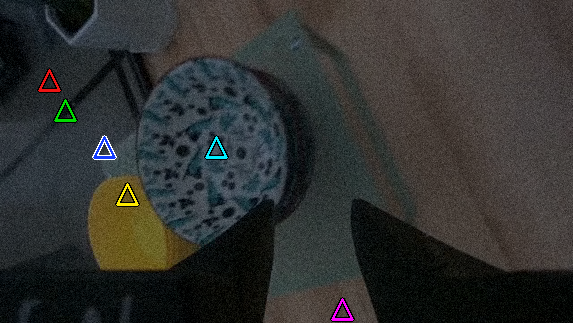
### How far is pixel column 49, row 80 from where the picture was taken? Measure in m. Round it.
About 2.3 m.

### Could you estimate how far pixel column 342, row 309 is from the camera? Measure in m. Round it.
About 0.4 m.

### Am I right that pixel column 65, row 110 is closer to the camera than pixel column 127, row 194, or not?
no

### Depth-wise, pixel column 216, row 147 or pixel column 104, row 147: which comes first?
The nearer one is pixel column 216, row 147.

